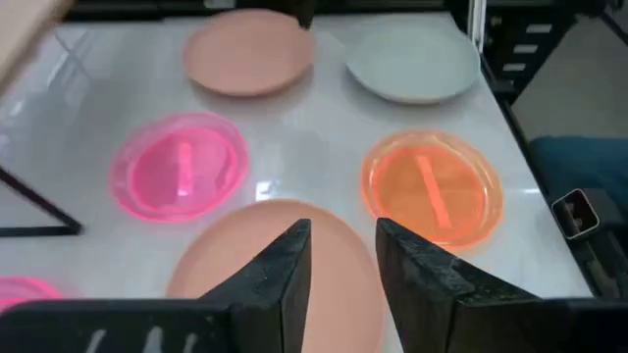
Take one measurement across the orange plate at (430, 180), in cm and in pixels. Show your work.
Real size ≈ 15.8 cm
Edge pixels: (368, 155), (502, 216)
Size in pixels = √((502 − 368)² + (216 − 155)²) = 147 px
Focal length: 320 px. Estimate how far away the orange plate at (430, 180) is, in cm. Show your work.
Depth = focal length × real size / size in pixels = 320 × 15.8 / 147 = 34.4 cm
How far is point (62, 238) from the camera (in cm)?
33.1
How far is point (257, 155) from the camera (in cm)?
39.4
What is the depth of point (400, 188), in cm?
36.3
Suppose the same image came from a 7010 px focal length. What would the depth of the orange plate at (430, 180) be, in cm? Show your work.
Depth = focal length × real size / size in pixels = 7010 × 15.8 / 147 = 753.5 cm
